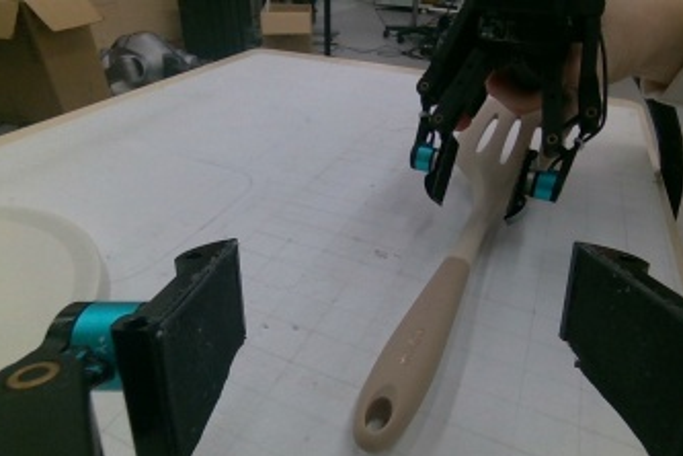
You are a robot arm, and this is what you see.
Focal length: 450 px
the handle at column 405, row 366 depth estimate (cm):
17.3
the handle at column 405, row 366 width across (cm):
2.1
